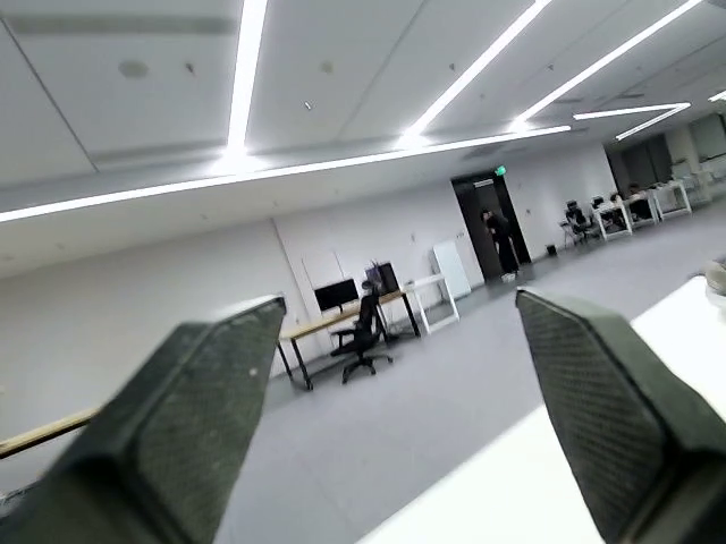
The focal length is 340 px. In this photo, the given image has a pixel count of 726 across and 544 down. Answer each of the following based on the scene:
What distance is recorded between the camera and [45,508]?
0.136ft

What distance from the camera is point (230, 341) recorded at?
0.07m

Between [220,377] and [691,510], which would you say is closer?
[691,510]

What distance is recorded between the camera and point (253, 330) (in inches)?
3.16

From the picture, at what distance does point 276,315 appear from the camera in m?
0.09

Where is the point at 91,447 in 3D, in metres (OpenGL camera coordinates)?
(-0.040, -0.022, -0.048)

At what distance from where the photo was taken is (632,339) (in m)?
0.06

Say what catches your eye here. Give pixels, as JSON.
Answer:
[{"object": "monitor", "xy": [336, 297]}]

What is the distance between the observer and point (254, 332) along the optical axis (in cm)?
8.1

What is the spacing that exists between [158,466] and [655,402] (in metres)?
0.08

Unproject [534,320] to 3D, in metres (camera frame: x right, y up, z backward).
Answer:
(0.041, -0.008, -0.088)

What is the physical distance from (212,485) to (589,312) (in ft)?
0.27

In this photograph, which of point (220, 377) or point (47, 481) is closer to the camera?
point (47, 481)

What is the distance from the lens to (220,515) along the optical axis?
0.07 metres

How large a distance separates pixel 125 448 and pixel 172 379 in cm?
1.2

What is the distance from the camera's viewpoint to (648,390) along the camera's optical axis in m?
0.05

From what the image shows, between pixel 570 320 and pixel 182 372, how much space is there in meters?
0.07
